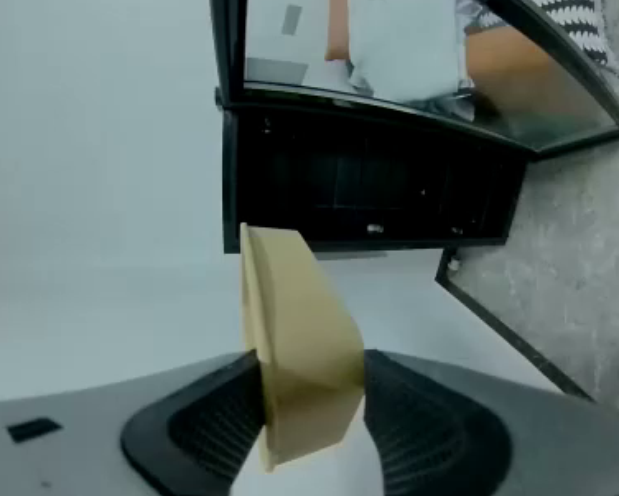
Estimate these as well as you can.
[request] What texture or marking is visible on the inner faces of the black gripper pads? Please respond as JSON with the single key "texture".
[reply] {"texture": "ridged"}
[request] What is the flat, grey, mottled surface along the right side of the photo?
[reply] Apparently the floor
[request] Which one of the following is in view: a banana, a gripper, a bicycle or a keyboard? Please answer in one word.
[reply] Gripper
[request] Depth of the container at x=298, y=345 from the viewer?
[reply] 10.8 centimetres
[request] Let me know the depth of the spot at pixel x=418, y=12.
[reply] 41.8 centimetres
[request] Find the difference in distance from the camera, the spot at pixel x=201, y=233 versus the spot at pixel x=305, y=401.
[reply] 82.1 centimetres
